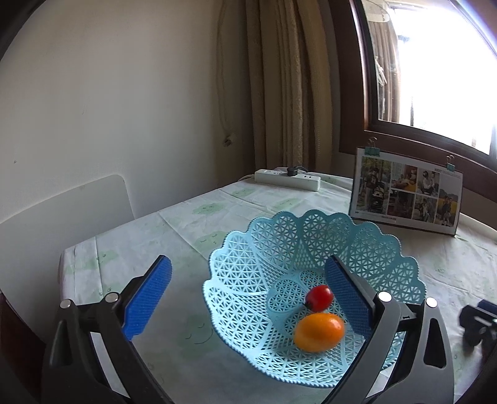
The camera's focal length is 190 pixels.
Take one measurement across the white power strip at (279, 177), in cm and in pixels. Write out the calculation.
Physical size ≈ 18.9 cm
Opposite edges: (254, 173), (320, 184)
Size in the image = √((320 − 254)² + (184 − 173)²) = 67 px
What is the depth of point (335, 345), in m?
0.113
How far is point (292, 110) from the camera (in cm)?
69.5
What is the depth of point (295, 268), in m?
0.228
